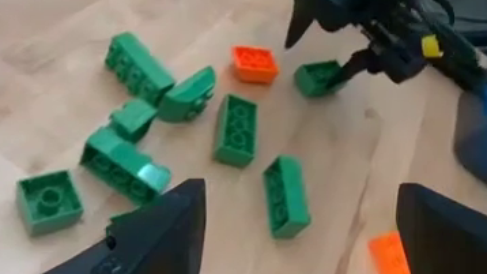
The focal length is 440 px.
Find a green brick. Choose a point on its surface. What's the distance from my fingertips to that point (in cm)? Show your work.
Where the fingertips would meet: pixel (303, 208), depth ~ 11.0 cm
Green brick: pixel (48, 199), depth ~ 29.2 cm
Ahead = object depth - fingertip depth = 29.2 - 11.0 = 18.2 cm
Right of the fingertips ~ -15.3 cm
Down from the fingertips ~ 2.6 cm
Straight-line distance = sqrt(ahead**2 + right**2 + down**2) = sqrt(18.2**2 + (-15.3)**2 + 2.6**2) = 23.9 cm
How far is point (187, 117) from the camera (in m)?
0.399
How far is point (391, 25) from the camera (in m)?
0.425
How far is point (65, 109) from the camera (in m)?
0.351
